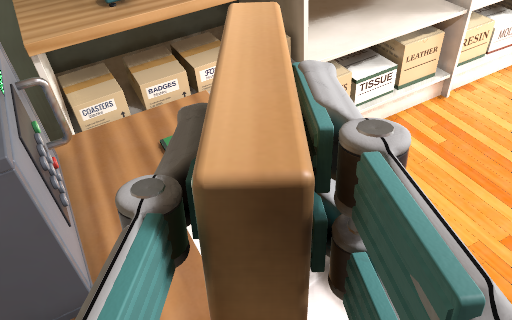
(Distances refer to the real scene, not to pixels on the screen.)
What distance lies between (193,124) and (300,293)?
0.057 metres

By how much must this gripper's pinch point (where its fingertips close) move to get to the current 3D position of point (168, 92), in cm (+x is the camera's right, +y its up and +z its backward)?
(-31.2, 23.8, -138.9)

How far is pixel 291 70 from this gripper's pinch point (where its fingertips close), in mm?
26

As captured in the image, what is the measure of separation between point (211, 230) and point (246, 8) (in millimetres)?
127

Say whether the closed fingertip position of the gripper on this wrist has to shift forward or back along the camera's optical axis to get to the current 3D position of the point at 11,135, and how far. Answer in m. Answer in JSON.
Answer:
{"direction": "forward", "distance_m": 0.293}

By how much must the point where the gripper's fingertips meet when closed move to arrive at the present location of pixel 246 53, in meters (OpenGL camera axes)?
(-0.003, 0.031, -0.005)

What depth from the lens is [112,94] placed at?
142.6 centimetres

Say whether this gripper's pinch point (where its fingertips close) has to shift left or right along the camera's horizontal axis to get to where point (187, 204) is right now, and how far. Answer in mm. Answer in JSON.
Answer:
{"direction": "left", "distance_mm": 18}

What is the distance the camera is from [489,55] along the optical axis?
7.531 feet

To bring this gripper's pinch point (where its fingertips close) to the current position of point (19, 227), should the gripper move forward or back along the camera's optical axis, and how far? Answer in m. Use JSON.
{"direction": "forward", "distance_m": 0.282}

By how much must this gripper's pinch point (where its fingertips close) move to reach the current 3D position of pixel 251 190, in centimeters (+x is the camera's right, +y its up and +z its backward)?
(-0.1, -0.8, 5.0)

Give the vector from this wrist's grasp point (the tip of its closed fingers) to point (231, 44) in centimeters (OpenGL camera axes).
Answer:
(-0.9, 3.6, -1.3)

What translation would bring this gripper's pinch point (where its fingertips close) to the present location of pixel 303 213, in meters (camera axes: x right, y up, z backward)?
(0.009, -0.013, 0.047)

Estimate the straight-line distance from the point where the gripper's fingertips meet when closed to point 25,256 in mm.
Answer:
398

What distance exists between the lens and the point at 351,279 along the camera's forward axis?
9.5 cm

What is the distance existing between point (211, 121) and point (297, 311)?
0.049 meters

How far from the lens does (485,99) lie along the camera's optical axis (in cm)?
223.7

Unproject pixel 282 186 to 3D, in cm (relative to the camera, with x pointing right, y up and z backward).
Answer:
(0.5, -0.5, -8.0)

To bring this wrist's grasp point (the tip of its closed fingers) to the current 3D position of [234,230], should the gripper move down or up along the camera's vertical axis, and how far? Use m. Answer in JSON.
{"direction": "down", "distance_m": 0.017}

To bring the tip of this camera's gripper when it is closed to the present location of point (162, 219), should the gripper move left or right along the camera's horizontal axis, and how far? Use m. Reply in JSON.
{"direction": "left", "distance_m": 0.020}
